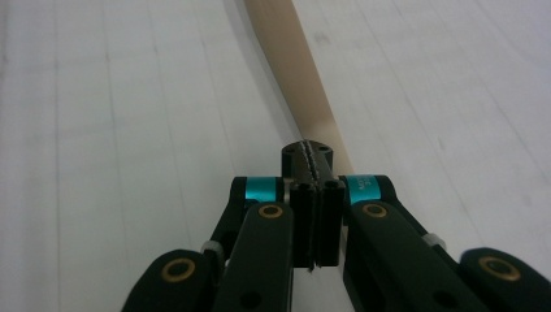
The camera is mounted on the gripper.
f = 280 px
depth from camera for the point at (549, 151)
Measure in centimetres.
14.1 cm
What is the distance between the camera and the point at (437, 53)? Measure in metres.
0.159 m
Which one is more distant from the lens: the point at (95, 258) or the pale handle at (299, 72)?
the pale handle at (299, 72)
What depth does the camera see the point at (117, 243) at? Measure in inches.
4.3 in
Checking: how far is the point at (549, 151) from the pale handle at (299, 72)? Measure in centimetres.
13.1 cm
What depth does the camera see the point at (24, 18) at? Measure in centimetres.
14.5 cm
